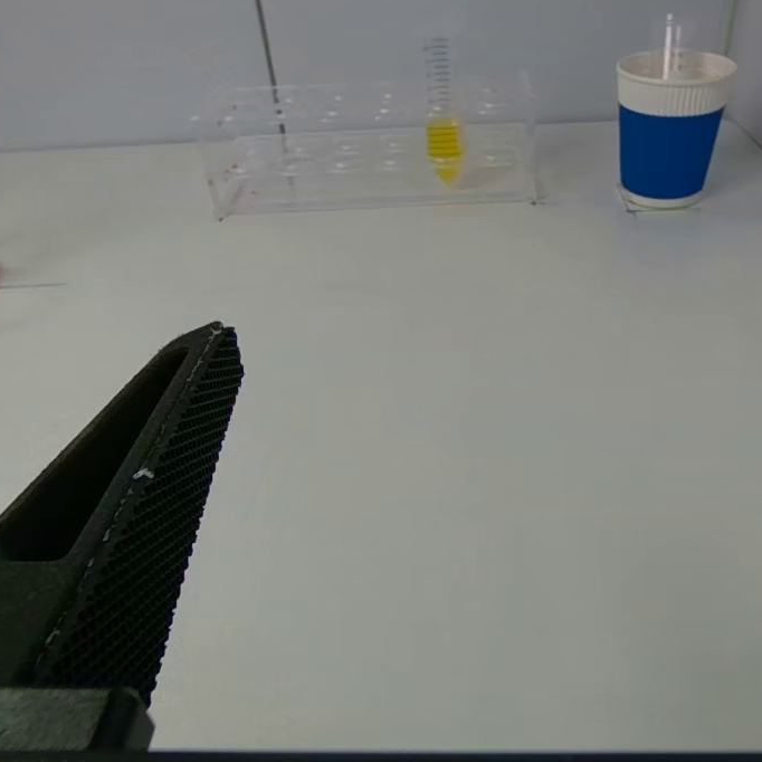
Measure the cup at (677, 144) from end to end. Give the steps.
True span ≈ 10.8 cm
Endpoints: (677, 50), (677, 207)
Span in the image = 207 − 50 = 157 px
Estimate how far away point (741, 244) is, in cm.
46.8
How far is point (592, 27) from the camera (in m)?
0.63
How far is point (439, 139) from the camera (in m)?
0.51
